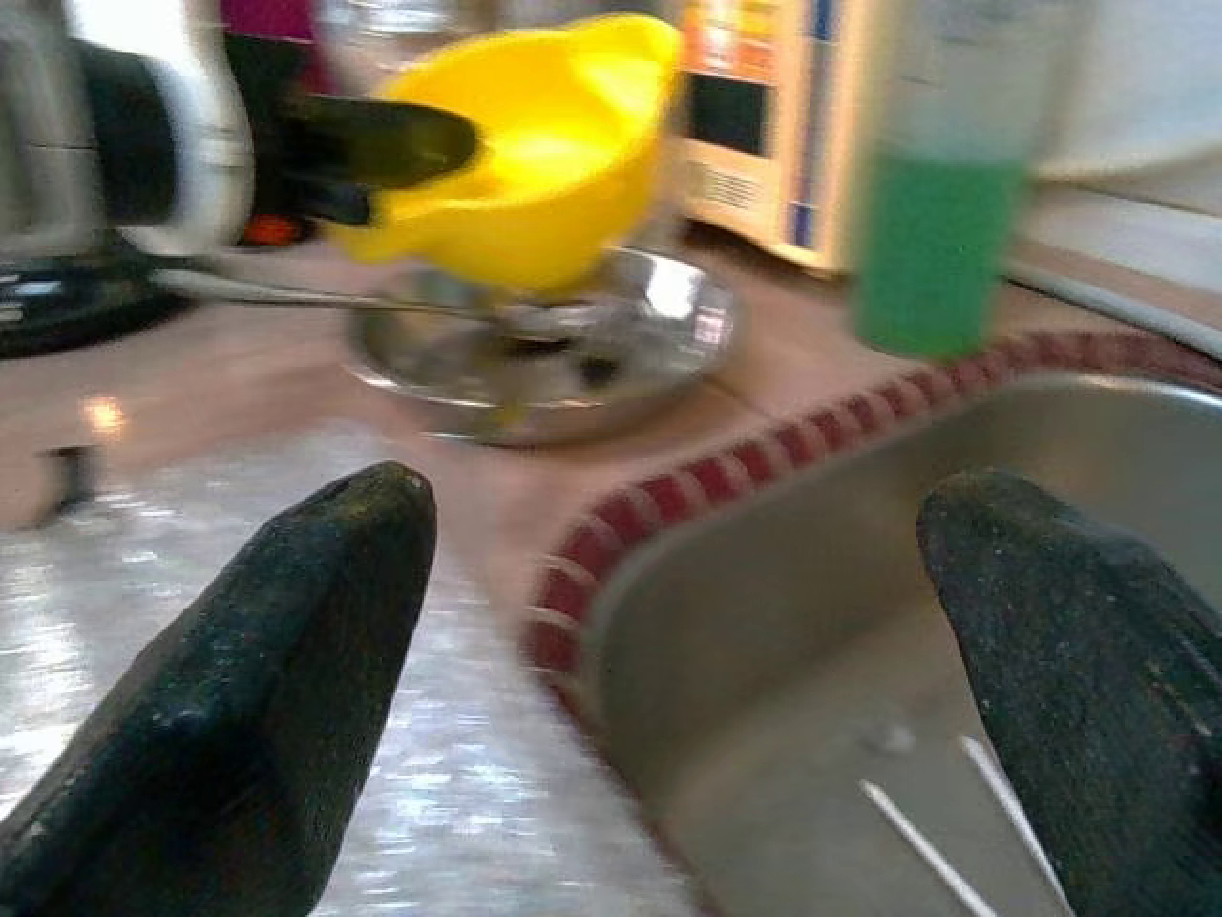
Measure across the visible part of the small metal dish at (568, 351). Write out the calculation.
True size ~ 13.0 cm
Edge pixels: (397, 393), (740, 311)
Size in pixels = sqrt((740 - 397)**2 + (393 - 311)**2) = 353 px
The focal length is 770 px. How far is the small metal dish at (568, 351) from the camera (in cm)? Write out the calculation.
Depth = focal length * true size / size in pixels = 770 * 13.0 / 353 = 28.4 cm
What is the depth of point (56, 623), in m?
0.185
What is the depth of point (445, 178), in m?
0.268
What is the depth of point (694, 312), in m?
0.309
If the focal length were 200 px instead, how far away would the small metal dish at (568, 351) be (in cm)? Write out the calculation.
Depth = focal length * true size / size in pixels = 200 * 13.0 / 353 = 7.4 cm
